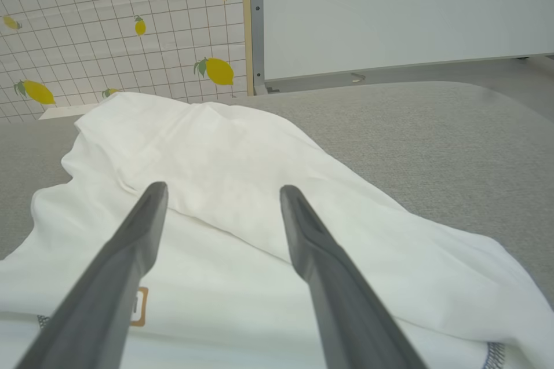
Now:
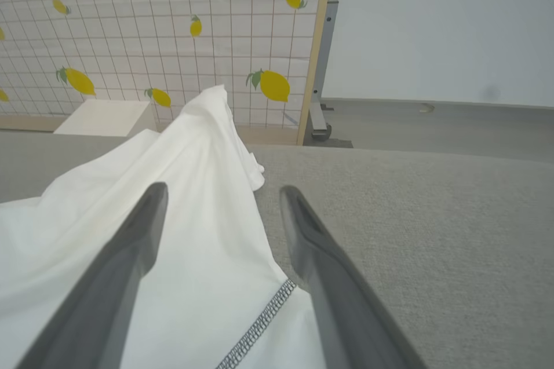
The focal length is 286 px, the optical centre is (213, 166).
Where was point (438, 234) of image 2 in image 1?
[326, 126]
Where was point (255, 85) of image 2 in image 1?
[203, 73]
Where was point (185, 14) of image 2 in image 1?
[128, 16]
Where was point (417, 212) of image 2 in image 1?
[312, 117]
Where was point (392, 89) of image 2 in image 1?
[323, 64]
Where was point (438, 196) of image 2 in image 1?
[330, 106]
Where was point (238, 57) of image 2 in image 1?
[183, 49]
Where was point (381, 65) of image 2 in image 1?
[309, 43]
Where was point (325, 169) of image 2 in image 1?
[248, 104]
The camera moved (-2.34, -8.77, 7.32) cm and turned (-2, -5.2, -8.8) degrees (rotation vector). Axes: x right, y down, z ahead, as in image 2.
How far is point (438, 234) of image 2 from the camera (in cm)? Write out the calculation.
Same point in image 1: (326, 126)
Lens distortion: small
With the camera's turn undone = (326, 126) rotated by (2, 5.2, 8.8) degrees = (364, 135)
Parallax in y = 135 − 234 = -99 px
Pixels from centre = 135 − 166 = -31 px
Depth = (focal length × move down − pixels from centre × move ahead) ÷ parallax = (286 × (-8.77) − (-31) × 7.32) ÷ (-99) = (-2508.22 − (-226.92)) ÷ (-99) = -2281.3 ÷ (-99) = 23.0 cm
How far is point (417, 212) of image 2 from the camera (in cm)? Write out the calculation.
Same point in image 1: (312, 117)
Lens distortion: small
With the camera's turn undone = (312, 117) rotated by (2, 5.2, 8.8) degrees = (350, 123)
Parallax in y = 123 − 212 = -89 px
Pixels from centre = 123 − 166 = -43 px
Depth = (focal length × move down − pixels from centre × move ahead) ÷ parallax = (286 × (-8.77) − (-43) × 7.32) ÷ (-89) = (-2508.22 − (-314.76)) ÷ (-89) = -2193.46 ÷ (-89) = 24.6 cm
